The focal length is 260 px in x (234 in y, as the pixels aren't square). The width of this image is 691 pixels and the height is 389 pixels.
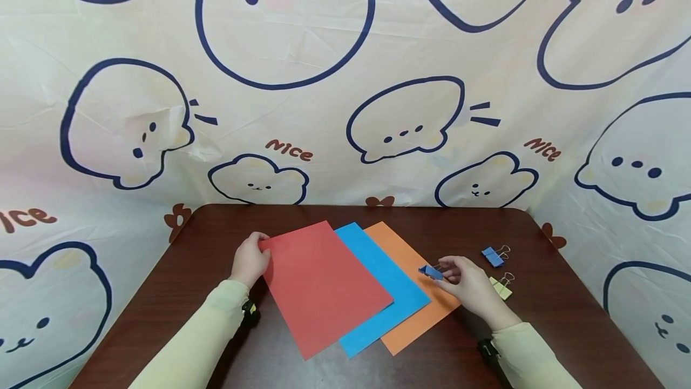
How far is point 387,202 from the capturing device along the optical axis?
2.563ft

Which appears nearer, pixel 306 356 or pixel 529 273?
pixel 306 356

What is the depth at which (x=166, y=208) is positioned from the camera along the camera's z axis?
2.050ft

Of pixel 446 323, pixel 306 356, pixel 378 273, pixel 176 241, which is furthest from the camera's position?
pixel 176 241

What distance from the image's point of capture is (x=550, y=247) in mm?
671

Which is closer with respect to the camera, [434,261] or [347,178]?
[434,261]

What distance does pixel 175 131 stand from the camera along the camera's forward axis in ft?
1.837

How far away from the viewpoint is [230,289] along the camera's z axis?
449 mm

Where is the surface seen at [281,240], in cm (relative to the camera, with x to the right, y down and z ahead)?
(-17.0, 12.2, 62.6)

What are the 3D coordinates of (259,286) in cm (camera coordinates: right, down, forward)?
(-19.9, 22.0, 55.9)

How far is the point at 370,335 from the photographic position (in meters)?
0.487

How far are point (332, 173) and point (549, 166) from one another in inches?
21.96

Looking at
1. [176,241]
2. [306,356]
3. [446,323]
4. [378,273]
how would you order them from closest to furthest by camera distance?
[306,356] < [446,323] < [378,273] < [176,241]

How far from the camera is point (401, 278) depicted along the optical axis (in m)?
0.583

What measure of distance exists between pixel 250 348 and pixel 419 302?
33.6cm

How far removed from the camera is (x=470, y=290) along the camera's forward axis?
18.06 inches

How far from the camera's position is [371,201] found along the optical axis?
0.776m

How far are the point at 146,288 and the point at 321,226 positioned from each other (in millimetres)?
395

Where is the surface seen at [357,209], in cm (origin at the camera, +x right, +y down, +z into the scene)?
(1.6, 4.8, 78.2)

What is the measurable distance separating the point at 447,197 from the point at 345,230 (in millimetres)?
312

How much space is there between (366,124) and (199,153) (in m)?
0.395

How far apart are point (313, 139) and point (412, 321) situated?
1.529ft
